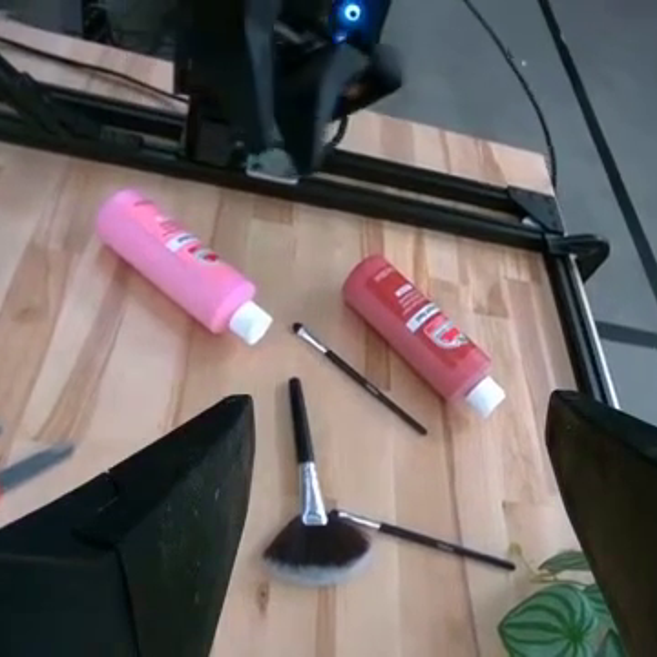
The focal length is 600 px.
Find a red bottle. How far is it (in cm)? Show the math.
Position in the image: (395, 309)
Endpoints: (355, 268), (496, 406)
Size in pixels = √((496 - 355)² + (406 - 268)²) = 197 px
Actual size ≈ 16.2 cm
Depth = focal length · actual size / size in pixels = 600 · 16.2 / 197 = 49.3 cm
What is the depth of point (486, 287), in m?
0.60
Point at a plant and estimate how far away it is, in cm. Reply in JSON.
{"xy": [557, 626], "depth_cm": 34.1}
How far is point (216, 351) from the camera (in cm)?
46.8
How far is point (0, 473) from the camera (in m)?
0.37
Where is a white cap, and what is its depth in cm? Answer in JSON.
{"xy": [249, 322], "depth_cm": 45.6}
